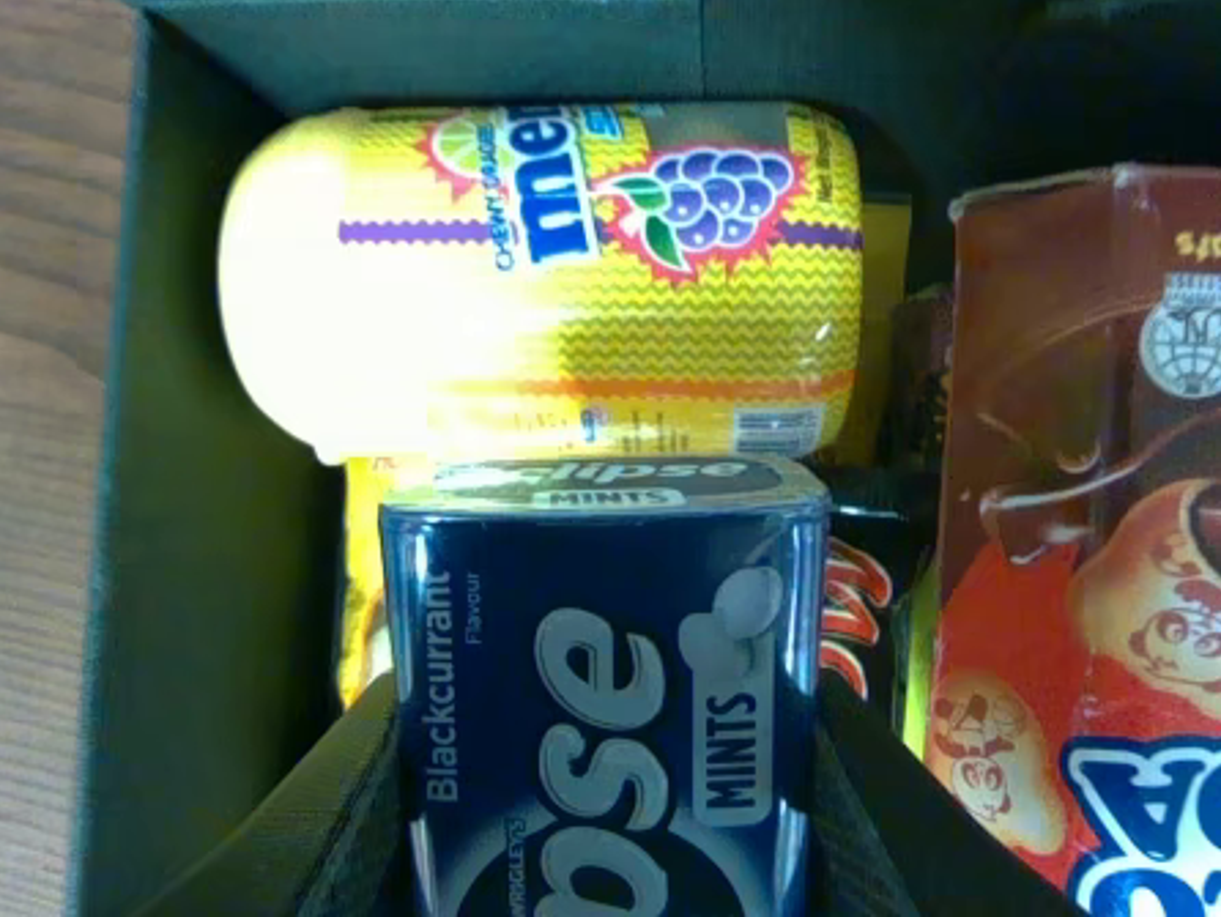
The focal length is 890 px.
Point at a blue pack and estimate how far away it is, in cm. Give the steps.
Position in the image: (606, 584)
Edge pixels: (398, 687), (811, 687)
Apparent size = 811 - 398 = 413 px
True size ~ 3.5 cm
Depth = focal length * true size / apparent size = 890 * 3.5 / 413 = 7.5 cm
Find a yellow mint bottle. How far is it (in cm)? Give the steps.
Position in the image: (532, 283)
Edge pixels: (220, 287), (857, 276)
Apparent size = sqrt((857 - 220)**2 + (287 - 276)**2) = 637 px
True size ~ 9.1 cm
Depth = focal length * true size / apparent size = 890 * 9.1 / 637 = 12.7 cm
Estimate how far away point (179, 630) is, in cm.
13.4
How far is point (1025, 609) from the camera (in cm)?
10.5
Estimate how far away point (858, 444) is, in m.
0.164
